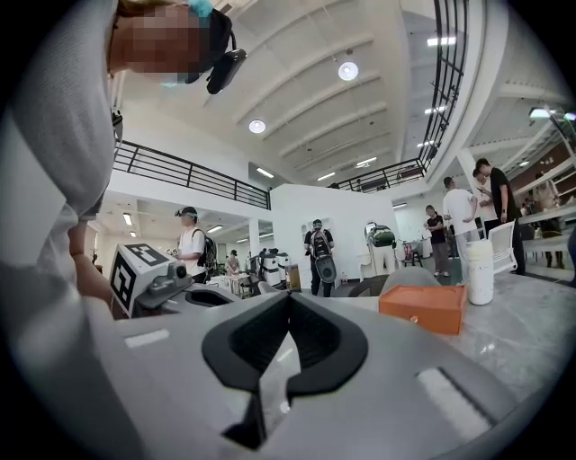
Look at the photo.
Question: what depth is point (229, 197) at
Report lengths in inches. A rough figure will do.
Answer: 158 inches.

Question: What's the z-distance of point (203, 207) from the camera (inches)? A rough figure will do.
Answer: 120 inches.

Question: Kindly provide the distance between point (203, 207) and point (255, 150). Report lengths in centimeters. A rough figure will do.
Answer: 366 centimeters.

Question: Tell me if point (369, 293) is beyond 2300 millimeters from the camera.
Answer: No.

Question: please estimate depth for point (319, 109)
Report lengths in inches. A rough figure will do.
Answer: 169 inches.

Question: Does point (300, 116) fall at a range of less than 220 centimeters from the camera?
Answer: No.

